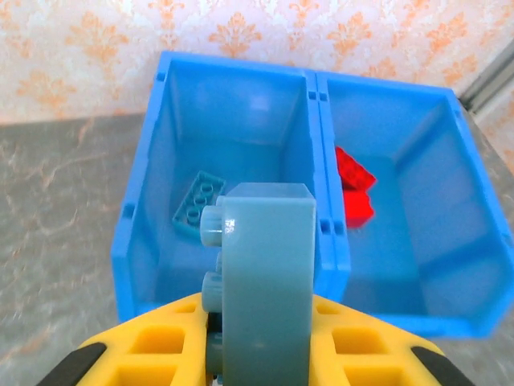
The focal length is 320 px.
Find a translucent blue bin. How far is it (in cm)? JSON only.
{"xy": [430, 259], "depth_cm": 32.5}
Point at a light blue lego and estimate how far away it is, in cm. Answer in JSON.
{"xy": [261, 224], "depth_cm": 6.2}
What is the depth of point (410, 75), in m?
0.469
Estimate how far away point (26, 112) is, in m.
0.367
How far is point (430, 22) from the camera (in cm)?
39.1
